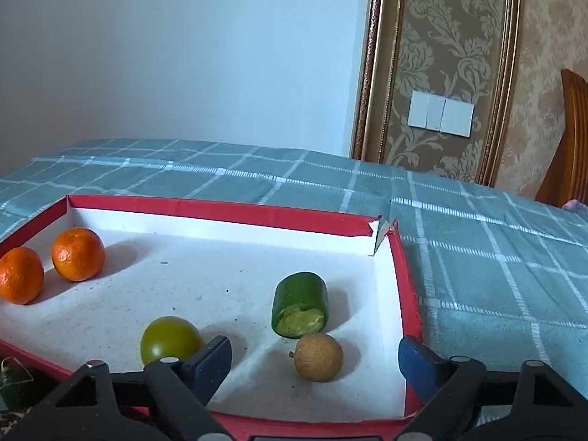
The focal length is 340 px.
Q: 4.9 centimeters wide hole, the small brown fruit near 317,356 pass or not
True or false?
A: True
Q: Tell me the distance between the camera and the green round fruit near 168,335. (in centimeters) A rough figure will do.
A: Approximately 15 centimeters.
